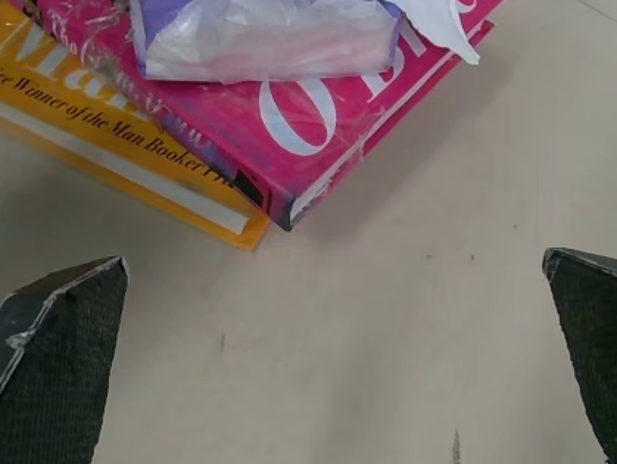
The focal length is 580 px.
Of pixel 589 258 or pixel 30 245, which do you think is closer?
pixel 589 258

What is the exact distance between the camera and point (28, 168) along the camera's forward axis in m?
0.250

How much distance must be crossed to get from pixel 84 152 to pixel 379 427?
16.3 centimetres

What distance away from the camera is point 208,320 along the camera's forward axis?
23.4 centimetres

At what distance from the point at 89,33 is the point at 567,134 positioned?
0.235 metres

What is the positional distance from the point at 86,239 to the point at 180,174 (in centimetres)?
5.0

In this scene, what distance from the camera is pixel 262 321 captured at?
0.778ft

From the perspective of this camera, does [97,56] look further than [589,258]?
Yes

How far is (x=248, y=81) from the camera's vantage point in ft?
0.714

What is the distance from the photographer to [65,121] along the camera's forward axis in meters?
0.233

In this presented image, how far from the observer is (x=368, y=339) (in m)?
0.241

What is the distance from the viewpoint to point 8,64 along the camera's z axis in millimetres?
240

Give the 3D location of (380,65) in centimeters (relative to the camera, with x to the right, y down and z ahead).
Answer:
(2.8, -6.5, 22.6)

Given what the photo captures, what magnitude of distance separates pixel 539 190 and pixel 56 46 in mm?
233

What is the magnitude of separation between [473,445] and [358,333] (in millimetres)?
60

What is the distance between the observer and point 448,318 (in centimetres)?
24.9

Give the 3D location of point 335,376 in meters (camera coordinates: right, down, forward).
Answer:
(0.010, 0.057, 0.233)

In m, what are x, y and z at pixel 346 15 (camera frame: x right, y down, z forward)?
(0.013, -0.076, 0.201)

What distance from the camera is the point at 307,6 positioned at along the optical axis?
0.194 m
